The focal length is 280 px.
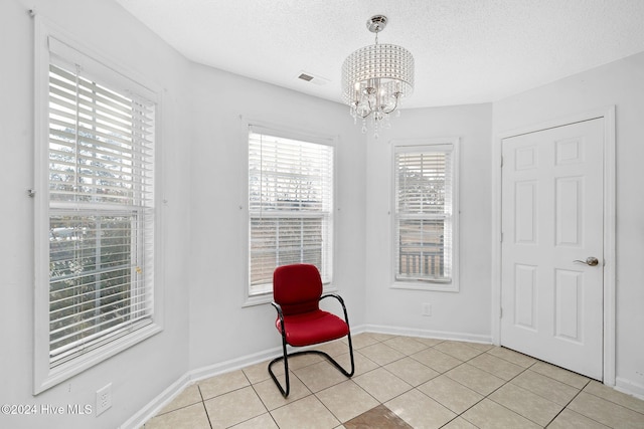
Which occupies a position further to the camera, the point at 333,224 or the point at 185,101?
the point at 333,224

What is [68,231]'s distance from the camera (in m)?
1.41

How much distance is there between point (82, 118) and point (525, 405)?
3373mm

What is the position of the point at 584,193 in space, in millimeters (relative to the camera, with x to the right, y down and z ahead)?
(2256, -182, 2373)

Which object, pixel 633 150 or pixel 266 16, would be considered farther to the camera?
pixel 633 150

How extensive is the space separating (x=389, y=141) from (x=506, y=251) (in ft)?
5.64

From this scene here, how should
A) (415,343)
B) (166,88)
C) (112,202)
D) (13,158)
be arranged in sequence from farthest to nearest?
1. (415,343)
2. (166,88)
3. (112,202)
4. (13,158)

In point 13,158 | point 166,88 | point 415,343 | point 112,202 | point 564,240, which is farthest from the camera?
point 415,343

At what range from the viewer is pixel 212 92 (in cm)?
235

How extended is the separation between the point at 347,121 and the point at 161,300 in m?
2.50

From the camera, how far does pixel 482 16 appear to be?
171 centimetres

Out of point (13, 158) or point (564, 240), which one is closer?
point (13, 158)

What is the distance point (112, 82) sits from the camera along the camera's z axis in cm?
163

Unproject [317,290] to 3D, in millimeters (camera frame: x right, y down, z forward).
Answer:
(-43, 726, 2617)

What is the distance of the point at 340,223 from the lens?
10.1ft

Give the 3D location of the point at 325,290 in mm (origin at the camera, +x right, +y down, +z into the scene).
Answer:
(38, 822, 2963)

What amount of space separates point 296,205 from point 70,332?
185 centimetres

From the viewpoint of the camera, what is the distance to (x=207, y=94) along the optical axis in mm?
2326

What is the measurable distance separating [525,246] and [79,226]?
3.56m

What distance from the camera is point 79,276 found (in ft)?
4.80

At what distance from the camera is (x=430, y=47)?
2039 millimetres

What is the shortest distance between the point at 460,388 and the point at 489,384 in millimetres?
273

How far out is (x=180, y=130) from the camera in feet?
7.12
